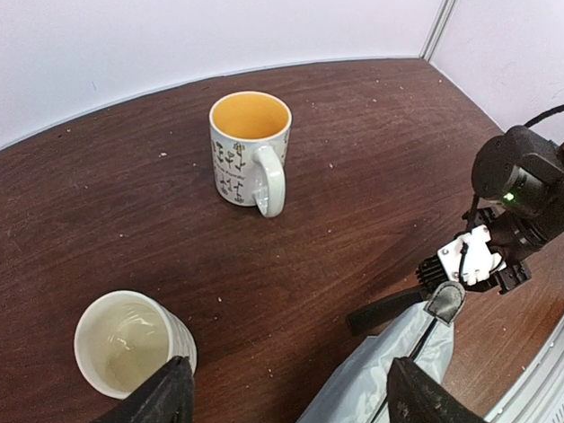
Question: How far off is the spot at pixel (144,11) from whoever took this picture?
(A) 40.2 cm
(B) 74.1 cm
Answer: (A) 40.2 cm

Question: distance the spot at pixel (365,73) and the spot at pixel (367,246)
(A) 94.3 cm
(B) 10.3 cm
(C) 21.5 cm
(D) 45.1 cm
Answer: (D) 45.1 cm

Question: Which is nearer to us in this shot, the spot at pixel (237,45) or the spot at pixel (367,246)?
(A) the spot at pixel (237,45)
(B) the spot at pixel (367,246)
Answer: (B) the spot at pixel (367,246)

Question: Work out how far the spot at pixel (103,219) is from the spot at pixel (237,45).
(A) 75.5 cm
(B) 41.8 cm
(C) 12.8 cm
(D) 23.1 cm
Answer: (B) 41.8 cm

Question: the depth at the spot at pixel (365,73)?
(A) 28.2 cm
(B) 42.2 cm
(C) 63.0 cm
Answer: (C) 63.0 cm

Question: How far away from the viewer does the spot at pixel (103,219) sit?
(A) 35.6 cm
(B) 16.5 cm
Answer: (A) 35.6 cm

